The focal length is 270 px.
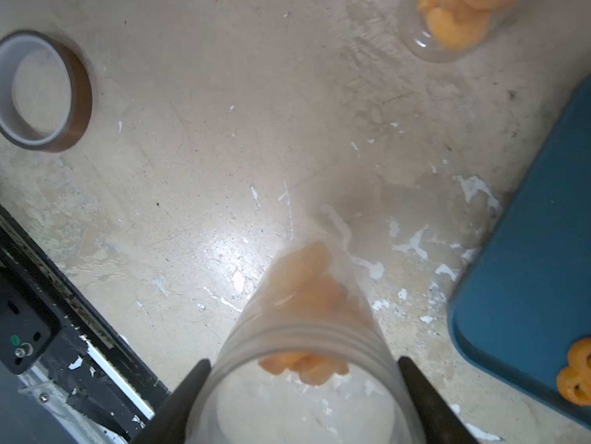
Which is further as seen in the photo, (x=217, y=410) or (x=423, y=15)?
(x=423, y=15)

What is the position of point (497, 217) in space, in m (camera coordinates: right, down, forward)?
(0.151, -0.003, 0.196)

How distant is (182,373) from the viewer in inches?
9.91

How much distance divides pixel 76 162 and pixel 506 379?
15.54 inches

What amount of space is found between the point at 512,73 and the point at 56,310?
17.09 inches

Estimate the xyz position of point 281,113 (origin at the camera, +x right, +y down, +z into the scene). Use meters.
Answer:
(-0.011, -0.080, 0.211)

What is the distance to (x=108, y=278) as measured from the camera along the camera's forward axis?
0.252m

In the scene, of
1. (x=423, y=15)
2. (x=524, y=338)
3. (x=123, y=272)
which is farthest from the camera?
(x=123, y=272)

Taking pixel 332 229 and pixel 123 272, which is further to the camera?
pixel 123 272

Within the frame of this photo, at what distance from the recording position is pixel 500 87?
0.186 metres

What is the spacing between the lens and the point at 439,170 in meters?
0.198

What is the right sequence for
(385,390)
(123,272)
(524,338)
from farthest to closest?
(123,272) > (524,338) > (385,390)

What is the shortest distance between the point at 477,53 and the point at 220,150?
20.3cm

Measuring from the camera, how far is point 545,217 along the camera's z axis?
7.40 inches

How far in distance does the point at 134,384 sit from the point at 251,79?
288mm

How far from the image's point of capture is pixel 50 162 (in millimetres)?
248

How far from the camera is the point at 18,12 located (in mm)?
236

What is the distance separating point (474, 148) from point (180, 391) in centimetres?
22.3

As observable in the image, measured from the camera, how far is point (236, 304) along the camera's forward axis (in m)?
0.235

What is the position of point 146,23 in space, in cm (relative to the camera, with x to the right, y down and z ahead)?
(-12.2, -15.1, 22.0)

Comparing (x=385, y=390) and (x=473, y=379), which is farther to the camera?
(x=473, y=379)

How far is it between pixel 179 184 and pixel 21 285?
192mm

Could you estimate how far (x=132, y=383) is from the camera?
26.3 centimetres
